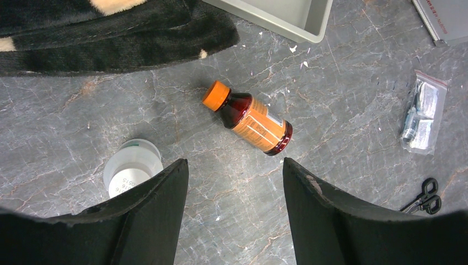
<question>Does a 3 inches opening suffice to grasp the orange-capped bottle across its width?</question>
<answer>Yes</answer>
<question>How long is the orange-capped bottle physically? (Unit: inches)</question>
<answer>About 4 inches</answer>
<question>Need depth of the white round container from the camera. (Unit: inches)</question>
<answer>About 7 inches</answer>
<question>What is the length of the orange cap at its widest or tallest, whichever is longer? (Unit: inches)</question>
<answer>About 1 inch</answer>
